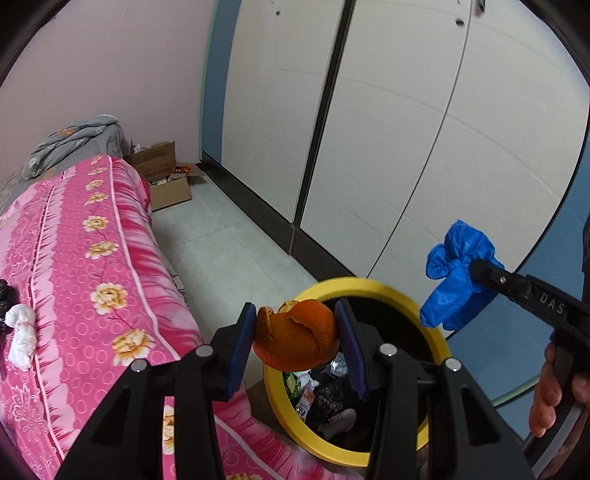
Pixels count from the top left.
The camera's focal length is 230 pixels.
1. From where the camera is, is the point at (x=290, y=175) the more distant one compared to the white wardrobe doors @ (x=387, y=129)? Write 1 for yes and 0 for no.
1
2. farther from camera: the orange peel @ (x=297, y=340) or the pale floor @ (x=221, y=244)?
the pale floor
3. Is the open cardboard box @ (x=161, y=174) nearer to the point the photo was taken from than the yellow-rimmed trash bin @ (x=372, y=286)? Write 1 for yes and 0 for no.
0
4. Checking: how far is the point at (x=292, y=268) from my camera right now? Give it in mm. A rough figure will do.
about 1087 millimeters
